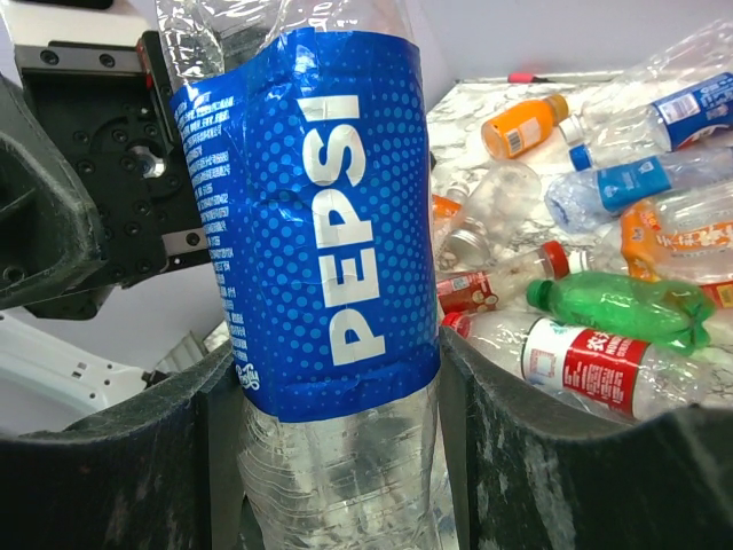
Q1. After a 180-degree roll of the camera about its lens axis, is the green cap located at column 538, row 291 pictured to the left or right of the green bottle located at column 665, row 312?
[A] right
[B] left
A1. [A]

Q2. Would light from a torch held at the green cap located at column 538, row 291 have to travel right or left across the picture to reach the green bottle located at column 665, row 312?
[A] right
[B] left
A2. [A]

